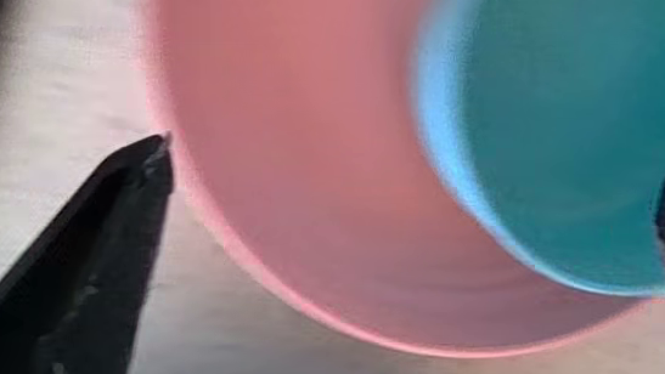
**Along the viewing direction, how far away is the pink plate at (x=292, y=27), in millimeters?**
227 millimeters.

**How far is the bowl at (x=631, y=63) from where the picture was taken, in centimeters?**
24.9 centimeters.

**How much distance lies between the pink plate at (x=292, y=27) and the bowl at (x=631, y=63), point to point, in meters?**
0.108 meters.

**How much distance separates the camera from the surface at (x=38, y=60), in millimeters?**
220 millimeters.

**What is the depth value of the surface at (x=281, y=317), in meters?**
0.249 meters.

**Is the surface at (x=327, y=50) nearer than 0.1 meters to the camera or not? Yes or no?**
No.

